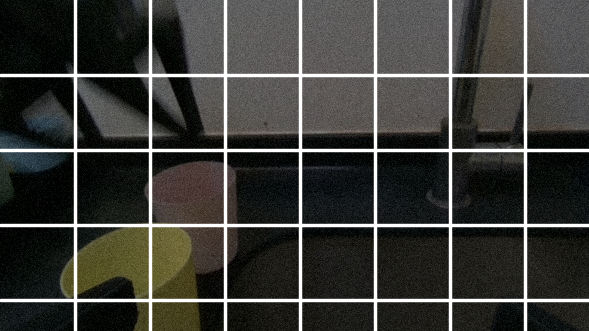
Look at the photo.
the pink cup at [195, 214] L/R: Left
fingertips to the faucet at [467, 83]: 32 cm
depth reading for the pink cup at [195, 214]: 30 cm
